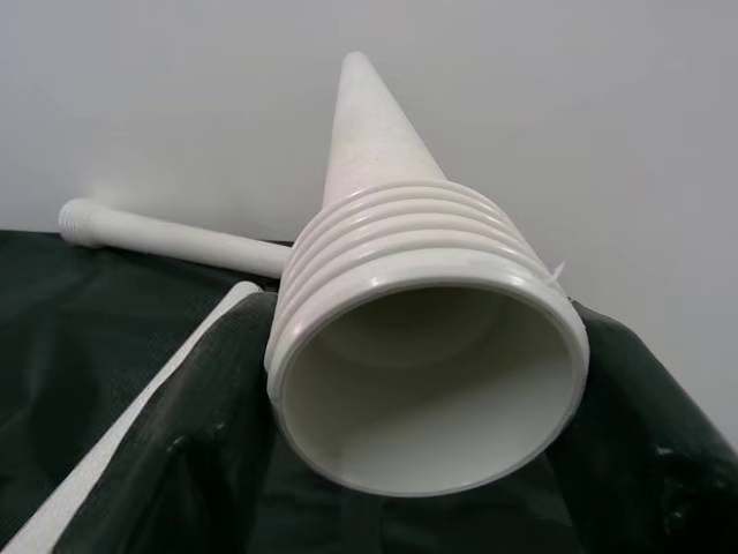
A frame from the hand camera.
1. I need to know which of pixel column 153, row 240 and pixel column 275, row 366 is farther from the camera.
Pixel column 153, row 240.
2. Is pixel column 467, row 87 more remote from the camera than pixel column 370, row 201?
Yep.
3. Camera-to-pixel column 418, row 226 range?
Around 65 millimeters.
